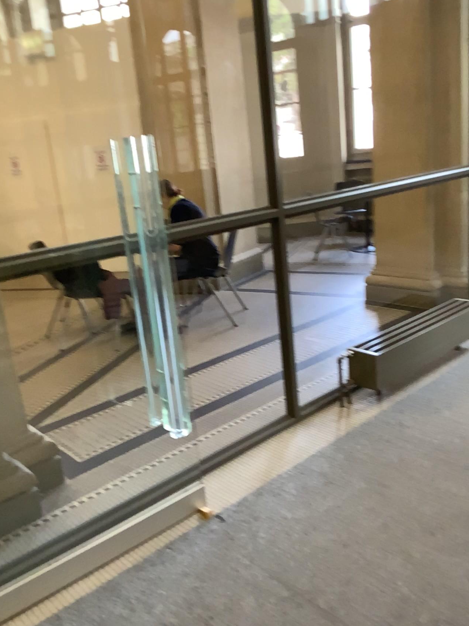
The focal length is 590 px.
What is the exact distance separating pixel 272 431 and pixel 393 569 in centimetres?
112

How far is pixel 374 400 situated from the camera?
3285 millimetres

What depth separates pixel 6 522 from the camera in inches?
98.4

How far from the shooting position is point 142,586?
2.09 meters

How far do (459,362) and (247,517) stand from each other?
6.56 feet

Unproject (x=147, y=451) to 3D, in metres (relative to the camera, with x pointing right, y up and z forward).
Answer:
(-0.45, -0.72, 3.06)

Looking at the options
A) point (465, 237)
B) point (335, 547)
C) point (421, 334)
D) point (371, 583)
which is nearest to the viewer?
point (371, 583)

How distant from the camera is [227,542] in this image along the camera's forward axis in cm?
227

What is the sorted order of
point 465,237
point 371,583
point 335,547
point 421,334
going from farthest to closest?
point 465,237 → point 421,334 → point 335,547 → point 371,583

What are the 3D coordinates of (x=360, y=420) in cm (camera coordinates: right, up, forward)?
(67, -57, 311)

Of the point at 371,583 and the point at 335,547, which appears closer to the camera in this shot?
the point at 371,583

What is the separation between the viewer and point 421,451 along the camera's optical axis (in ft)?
9.02

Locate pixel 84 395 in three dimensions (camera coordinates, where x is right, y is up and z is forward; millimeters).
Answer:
(-982, -539, 3835)

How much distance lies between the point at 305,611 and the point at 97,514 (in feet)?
3.30

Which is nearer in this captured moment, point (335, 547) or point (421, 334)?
point (335, 547)

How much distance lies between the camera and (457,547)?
2.11 m

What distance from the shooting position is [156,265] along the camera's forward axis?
2161 mm

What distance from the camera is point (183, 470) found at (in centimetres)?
279

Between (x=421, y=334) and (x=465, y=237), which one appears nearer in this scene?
(x=421, y=334)

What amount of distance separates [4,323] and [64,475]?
801mm

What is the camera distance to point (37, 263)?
212 centimetres

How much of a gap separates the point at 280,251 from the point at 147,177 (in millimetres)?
937

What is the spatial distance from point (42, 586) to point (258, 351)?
254cm
